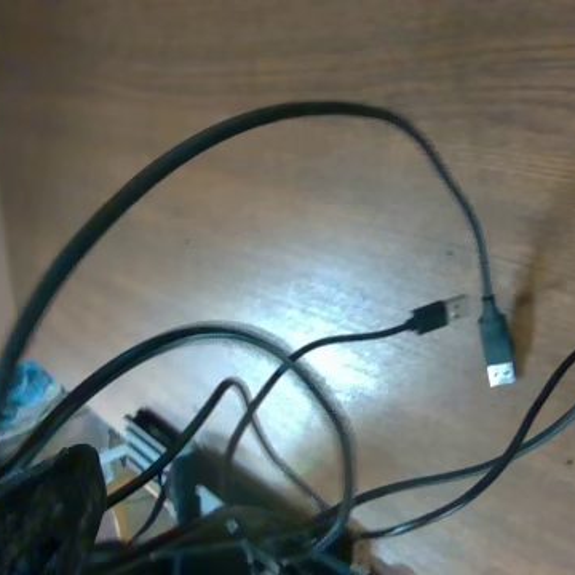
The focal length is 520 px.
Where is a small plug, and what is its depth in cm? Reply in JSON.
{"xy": [495, 336], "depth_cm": 27.0}
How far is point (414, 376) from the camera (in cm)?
31.5
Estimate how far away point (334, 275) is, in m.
0.340
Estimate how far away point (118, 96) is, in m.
0.464
